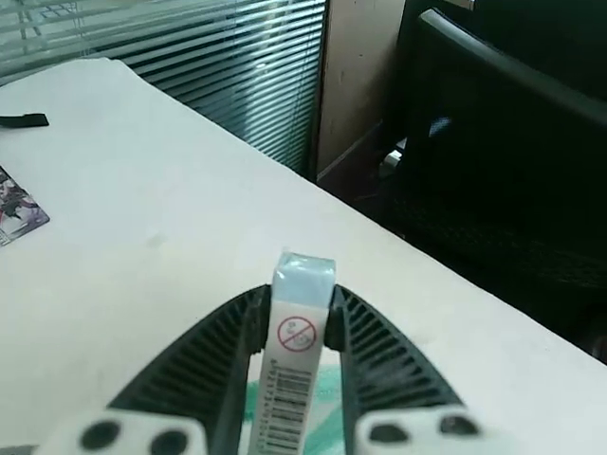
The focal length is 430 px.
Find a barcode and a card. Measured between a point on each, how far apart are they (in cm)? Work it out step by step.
Barcode: at (291, 389), depth ≈ 14.2 cm
Card: at (22, 215), depth ≈ 42.7 cm
Gap in the image plane ≈ 29.1 cm
Depth gap = 42.7 - 14.2 = 28.5 cm
Total distance = sqrt(gap in the image plane^2 + depth gap^2) = sqrt(29.1^2 + 28.5^2) = 40.7 cm
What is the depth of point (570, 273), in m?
0.677
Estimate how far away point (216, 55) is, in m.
0.962
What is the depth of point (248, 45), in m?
1.025
